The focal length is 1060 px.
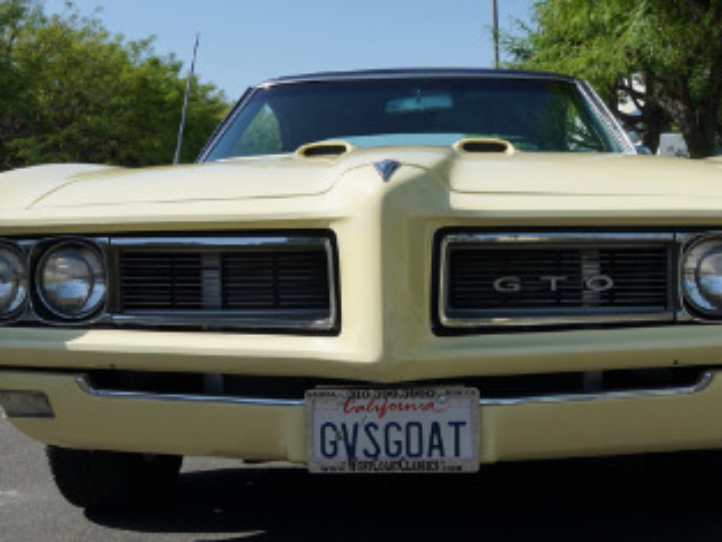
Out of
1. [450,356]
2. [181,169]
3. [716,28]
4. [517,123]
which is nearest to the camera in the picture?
[450,356]

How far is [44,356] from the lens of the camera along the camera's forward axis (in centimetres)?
276

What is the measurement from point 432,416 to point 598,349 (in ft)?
1.43

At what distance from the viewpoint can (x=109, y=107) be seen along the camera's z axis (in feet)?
117

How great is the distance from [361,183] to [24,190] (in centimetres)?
103

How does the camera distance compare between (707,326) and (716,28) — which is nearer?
(707,326)

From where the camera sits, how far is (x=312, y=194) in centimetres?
263

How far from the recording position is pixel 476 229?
258 centimetres

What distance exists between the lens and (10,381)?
284 cm

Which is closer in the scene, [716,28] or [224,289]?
[224,289]

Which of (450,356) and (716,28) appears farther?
(716,28)

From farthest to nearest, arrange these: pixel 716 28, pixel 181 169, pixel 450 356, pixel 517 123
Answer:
pixel 716 28 > pixel 517 123 > pixel 181 169 > pixel 450 356

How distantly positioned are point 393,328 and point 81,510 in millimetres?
1769

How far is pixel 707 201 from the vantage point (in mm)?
2658

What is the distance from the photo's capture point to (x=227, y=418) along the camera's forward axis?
8.80ft

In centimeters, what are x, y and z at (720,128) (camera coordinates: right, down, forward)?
(1570, -624, 4552)

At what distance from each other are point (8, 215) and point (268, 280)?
709mm

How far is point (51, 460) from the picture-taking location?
348cm

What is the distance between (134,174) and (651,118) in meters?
34.1

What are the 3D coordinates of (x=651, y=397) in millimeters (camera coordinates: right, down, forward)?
(720, 314, 2606)

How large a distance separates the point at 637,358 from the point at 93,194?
1.49m

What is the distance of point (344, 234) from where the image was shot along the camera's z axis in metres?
2.54

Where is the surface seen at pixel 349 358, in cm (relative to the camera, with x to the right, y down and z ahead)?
(-3, 21, 251)
